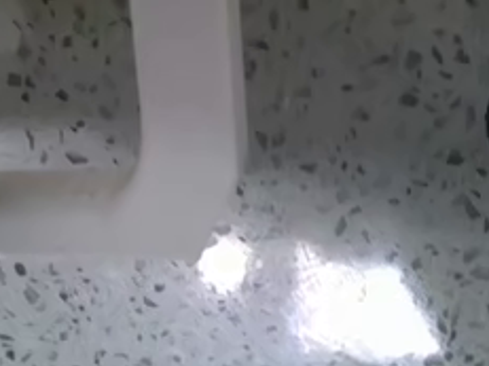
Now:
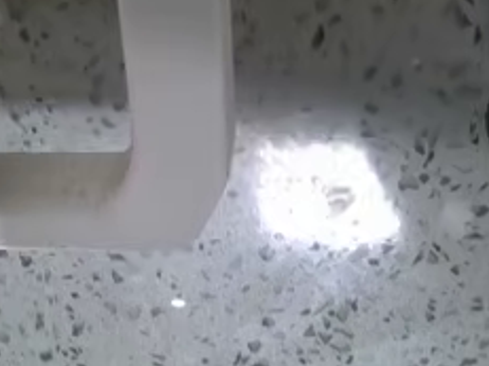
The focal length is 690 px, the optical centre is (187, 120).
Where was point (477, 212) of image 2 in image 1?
out of view
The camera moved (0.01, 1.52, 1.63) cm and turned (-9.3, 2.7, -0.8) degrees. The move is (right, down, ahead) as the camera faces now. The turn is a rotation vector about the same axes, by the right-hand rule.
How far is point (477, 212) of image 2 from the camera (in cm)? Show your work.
Same point in image 1: out of view, so can't triangulate
Estimated depth ~ 14.1 cm
